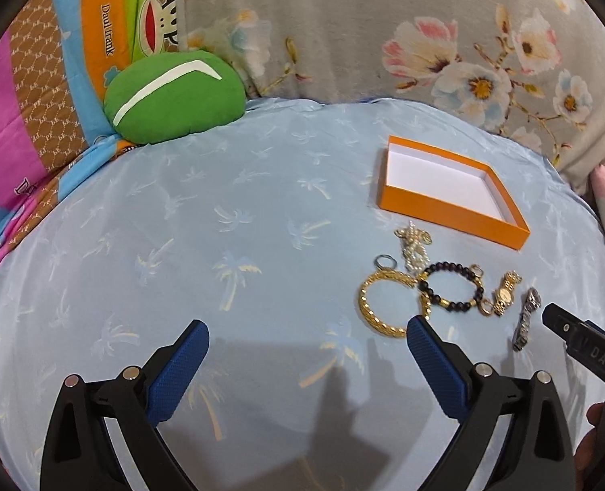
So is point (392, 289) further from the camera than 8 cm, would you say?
yes
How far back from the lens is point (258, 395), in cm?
13.1 cm, roughly.
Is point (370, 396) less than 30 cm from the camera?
yes
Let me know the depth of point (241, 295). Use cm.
Approximately 18.4 cm.
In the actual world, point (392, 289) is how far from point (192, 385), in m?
I'd say 0.168 m.
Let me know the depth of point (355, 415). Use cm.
Close to 12.2 cm.
